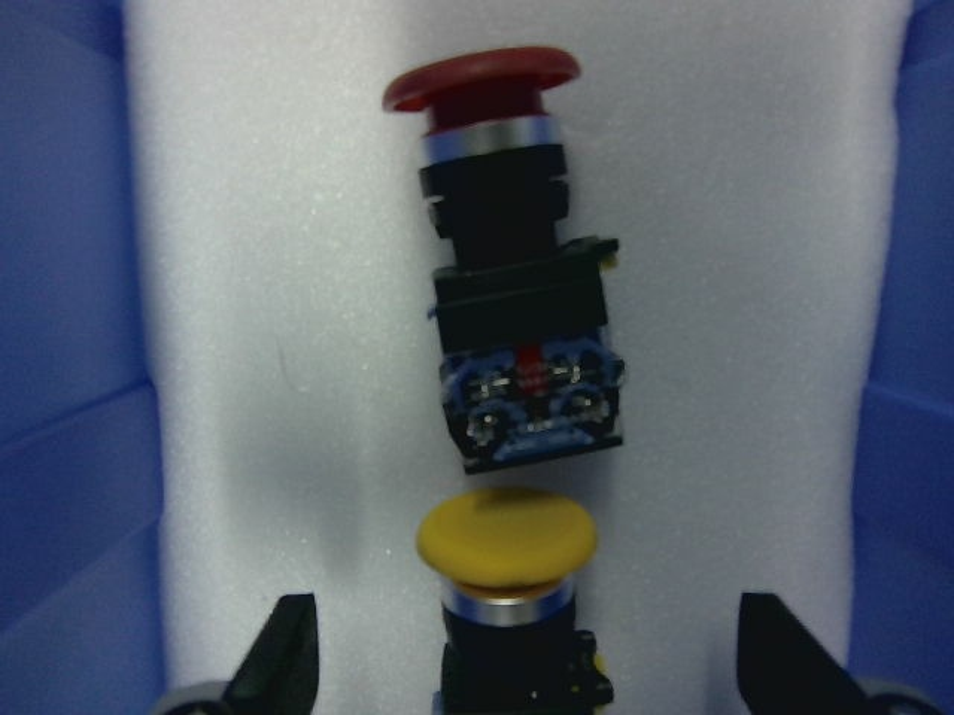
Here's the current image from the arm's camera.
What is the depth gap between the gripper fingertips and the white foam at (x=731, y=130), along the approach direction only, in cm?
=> About 1 cm
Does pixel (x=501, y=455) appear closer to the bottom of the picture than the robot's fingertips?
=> No
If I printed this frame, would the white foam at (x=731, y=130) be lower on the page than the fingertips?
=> No
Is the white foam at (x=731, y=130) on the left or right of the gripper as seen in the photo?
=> Right
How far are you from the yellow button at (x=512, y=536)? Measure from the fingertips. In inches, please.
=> About 1 in
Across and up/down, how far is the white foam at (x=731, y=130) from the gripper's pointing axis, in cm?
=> 4 cm to the right and 11 cm up
